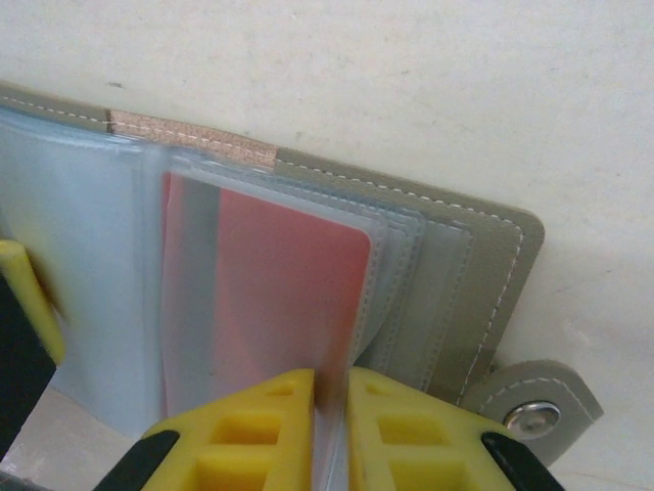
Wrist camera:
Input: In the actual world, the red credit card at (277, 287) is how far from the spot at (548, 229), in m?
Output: 0.061 m.
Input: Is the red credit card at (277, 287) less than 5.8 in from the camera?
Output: Yes.
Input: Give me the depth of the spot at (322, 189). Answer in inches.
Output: 3.5 in.
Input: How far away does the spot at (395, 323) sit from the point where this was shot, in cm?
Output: 9.4 cm.
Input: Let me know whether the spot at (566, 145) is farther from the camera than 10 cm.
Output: No.
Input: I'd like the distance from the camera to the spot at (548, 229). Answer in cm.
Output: 8.2 cm.
